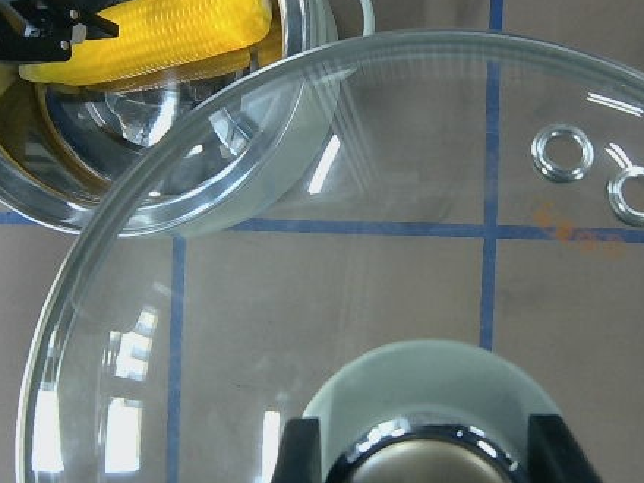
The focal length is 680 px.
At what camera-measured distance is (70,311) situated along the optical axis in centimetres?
21.4

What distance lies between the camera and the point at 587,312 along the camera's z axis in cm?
48.9

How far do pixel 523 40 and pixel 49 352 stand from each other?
0.168 m

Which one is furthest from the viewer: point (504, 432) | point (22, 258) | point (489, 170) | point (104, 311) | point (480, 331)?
point (22, 258)

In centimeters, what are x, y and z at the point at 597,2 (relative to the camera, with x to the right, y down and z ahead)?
(20.6, -17.9, 48.1)

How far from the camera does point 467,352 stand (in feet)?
0.519

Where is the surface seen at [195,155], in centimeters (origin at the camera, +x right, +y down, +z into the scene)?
(-4.3, -2.9, 23.4)

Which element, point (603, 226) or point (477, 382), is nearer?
point (477, 382)

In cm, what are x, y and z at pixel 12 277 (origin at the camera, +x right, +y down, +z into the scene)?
(-24.8, 2.8, 56.8)

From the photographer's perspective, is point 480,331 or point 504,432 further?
point 480,331

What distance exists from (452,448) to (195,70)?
0.387m

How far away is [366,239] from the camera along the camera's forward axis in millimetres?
515

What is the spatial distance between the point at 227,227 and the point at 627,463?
333mm

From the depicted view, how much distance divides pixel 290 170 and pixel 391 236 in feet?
0.507

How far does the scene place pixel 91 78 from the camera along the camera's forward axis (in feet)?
1.534

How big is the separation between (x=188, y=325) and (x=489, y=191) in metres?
0.237

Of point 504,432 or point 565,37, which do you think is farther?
point 565,37

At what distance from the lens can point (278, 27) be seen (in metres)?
0.435

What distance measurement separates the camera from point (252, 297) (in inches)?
19.58

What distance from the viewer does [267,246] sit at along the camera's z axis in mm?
502

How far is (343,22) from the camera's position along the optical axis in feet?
1.679

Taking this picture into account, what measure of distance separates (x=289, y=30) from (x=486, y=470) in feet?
1.045

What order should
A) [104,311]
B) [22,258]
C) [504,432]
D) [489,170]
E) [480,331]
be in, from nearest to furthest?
1. [504,432]
2. [104,311]
3. [489,170]
4. [480,331]
5. [22,258]
